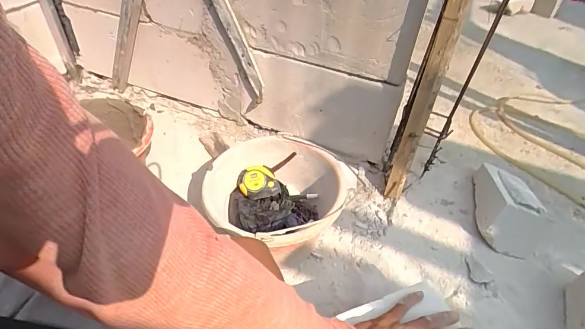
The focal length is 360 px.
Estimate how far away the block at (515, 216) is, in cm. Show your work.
Endpoints: (510, 173), (510, 256)
Real span ≈ 16.9 cm
Span in pixels = 256 - 173 = 83 px
Distance = focal length · real span / span in pixels = 360 · 16.9 / 83 = 73.3 cm
